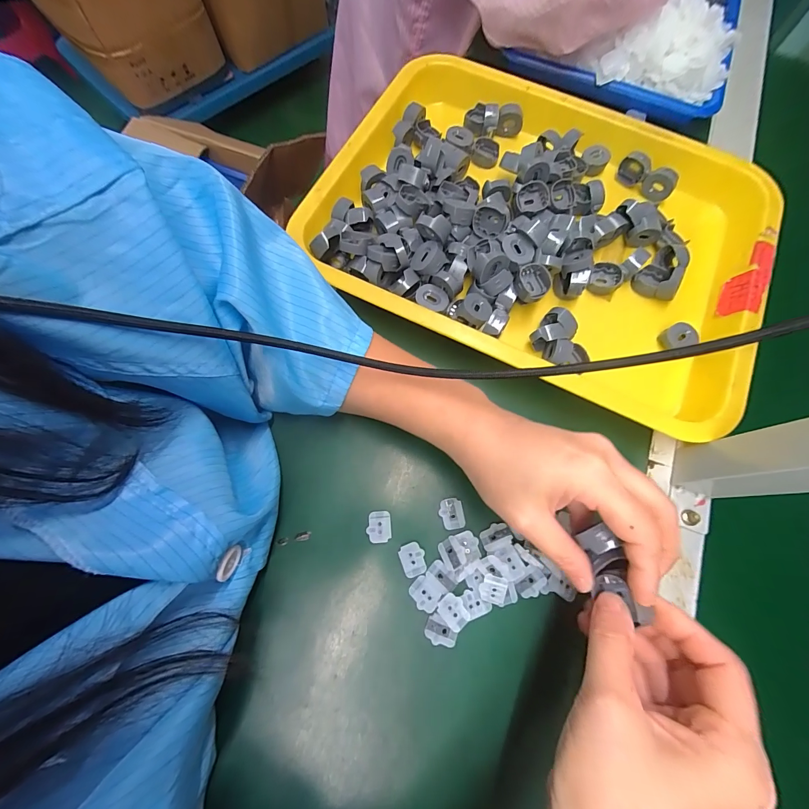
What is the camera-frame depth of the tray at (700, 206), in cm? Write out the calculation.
Opposite edges: (309, 190), (751, 387)
Physical size parallel to the image plane ≈ 44.1 cm
Size in the image = sqrt((751 - 309)^2 + (387 - 190)^2) = 484 px
Focal length ≈ 350 px
Distance = focal length * physical size / size in the image = 350 * 44.1 / 484 = 31.9 cm
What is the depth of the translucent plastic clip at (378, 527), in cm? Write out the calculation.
Opposite edges: (378, 510), (378, 544)
Physical size parallel to the image plane ≈ 2.4 cm
Size in the image = 544 - 510 = 34 px
Distance = focal length * physical size / size in the image = 350 * 2.4 / 34 = 24.7 cm
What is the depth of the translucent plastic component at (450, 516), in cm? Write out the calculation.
Opposite edges: (452, 497), (452, 531)
Physical size parallel to the image plane ≈ 2.4 cm
Size in the image = 531 - 497 = 34 px
Distance = focal length * physical size / size in the image = 350 * 2.4 / 34 = 24.7 cm
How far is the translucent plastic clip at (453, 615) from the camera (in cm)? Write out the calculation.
Opposite edges: (442, 597), (466, 624)
Physical size parallel to the image plane ≈ 2.4 cm
Size in the image = sqrt((466 - 442)^2 + (624 - 597)^2) = 36 px
Distance = focal length * physical size / size in the image = 350 * 2.4 / 36 = 23.3 cm
